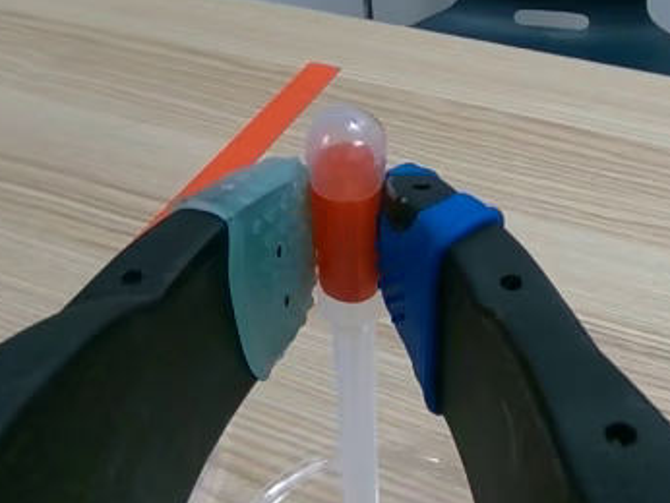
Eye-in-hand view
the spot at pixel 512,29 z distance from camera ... 1036 mm.
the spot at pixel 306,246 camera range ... 122 mm.
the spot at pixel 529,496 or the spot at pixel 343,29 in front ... The spot at pixel 529,496.
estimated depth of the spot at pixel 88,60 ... 441 mm.
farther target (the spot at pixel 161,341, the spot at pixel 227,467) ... The spot at pixel 227,467.
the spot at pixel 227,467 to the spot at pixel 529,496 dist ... 190 mm.
